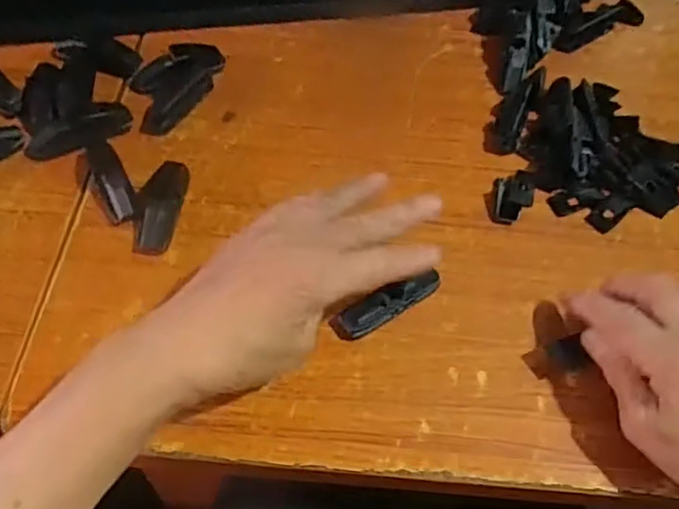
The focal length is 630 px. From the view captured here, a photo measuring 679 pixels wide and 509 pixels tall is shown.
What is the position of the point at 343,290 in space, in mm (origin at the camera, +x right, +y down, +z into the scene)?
(2, 19, 336)

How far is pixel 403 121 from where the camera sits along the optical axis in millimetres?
506

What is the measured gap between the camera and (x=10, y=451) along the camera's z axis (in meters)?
0.282

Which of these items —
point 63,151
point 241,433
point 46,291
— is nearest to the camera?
point 241,433

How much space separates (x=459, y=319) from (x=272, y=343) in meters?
0.140

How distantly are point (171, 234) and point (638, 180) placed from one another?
0.339 metres

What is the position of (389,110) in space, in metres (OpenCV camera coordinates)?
(0.040, -0.117, 0.513)

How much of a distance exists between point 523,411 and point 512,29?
1.059 feet

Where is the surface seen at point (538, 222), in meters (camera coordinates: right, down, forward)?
(0.144, -0.023, 0.457)

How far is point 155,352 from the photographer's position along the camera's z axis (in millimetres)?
300

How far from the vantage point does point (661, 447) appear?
33.0cm

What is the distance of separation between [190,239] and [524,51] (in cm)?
31.7

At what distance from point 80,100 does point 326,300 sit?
27.0 cm

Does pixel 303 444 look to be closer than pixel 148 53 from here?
Yes

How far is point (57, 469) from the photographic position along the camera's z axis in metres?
0.275

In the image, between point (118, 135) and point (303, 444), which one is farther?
point (118, 135)

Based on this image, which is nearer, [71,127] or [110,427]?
[110,427]

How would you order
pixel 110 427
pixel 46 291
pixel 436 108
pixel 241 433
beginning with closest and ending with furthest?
pixel 110 427 < pixel 241 433 < pixel 46 291 < pixel 436 108

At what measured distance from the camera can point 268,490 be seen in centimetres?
44.6

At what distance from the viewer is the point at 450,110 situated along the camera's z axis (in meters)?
0.518

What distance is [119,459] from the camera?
29.1cm

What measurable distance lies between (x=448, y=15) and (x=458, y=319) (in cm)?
32.3

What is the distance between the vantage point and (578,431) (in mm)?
372
